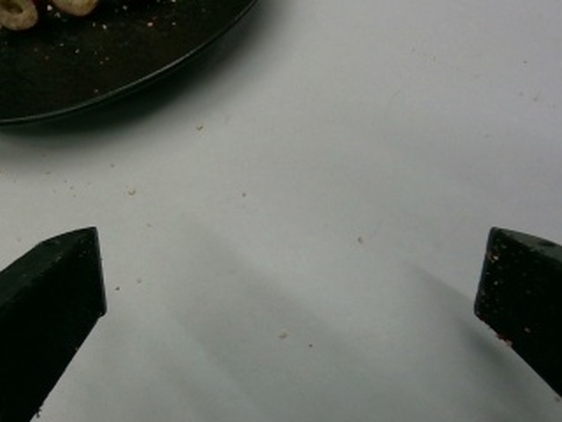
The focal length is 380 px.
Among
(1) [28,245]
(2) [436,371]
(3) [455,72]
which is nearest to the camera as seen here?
(2) [436,371]

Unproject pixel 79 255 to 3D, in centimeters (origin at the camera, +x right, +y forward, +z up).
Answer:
(-4.1, 7.5, -0.9)

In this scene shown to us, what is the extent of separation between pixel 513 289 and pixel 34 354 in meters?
0.09

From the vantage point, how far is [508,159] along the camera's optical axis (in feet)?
0.44

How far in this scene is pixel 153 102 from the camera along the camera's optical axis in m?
0.17

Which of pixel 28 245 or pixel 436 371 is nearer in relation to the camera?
pixel 436 371

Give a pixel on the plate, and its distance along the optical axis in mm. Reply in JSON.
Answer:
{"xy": [58, 74], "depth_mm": 173}

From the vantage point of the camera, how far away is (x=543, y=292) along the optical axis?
0.07m

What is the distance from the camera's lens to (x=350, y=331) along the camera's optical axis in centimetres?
10.8

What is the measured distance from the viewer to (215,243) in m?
0.13

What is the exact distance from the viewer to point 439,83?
157mm

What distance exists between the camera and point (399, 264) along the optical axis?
0.12 metres

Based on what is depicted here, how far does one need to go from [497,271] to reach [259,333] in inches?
2.48

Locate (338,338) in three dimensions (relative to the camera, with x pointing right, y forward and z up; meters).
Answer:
(0.016, 0.108, -0.036)

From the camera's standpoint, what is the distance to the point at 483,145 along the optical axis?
13.8cm

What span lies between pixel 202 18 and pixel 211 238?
10.9 cm

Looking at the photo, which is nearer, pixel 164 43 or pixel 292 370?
pixel 292 370

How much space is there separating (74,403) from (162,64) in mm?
123
